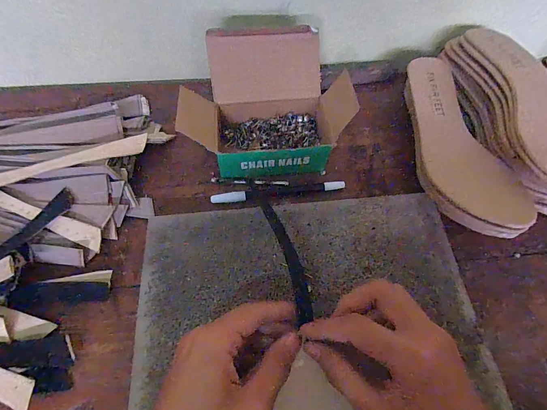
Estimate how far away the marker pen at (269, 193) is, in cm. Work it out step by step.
Opposite edges: (209, 199), (345, 182)
True size parallel to the image plane: about 14.7 cm
Apparent size = sqrt((345 - 209)^2 + (199 - 182)^2) = 137 px
Focal length: about 310 px
Distance from the camera = focal length * true size / apparent size = 310 * 14.7 / 137 = 33.3 cm
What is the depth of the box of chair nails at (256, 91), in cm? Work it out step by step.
Opposite edges: (177, 103), (358, 103)
True size parallel to the image plane: about 19.4 cm
Apparent size = 358 - 177 = 181 px
Distance from the camera = focal length * true size / apparent size = 310 * 19.4 / 181 = 33.2 cm
